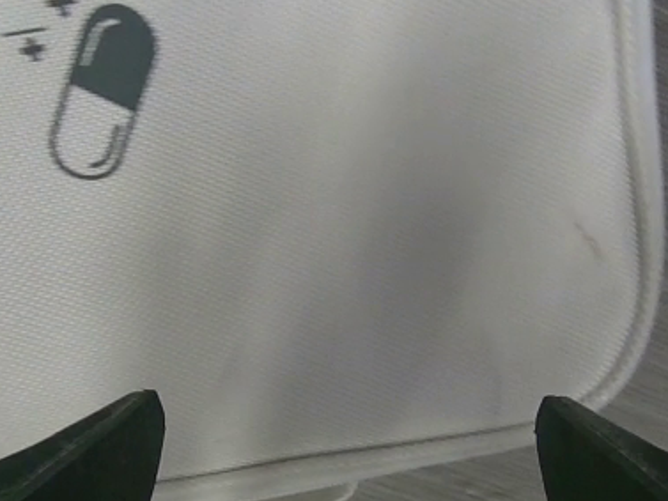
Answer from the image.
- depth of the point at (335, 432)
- 174 mm
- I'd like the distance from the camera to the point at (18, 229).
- 164 mm
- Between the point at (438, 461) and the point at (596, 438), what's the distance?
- 71 mm
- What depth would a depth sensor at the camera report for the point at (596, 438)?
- 112 mm
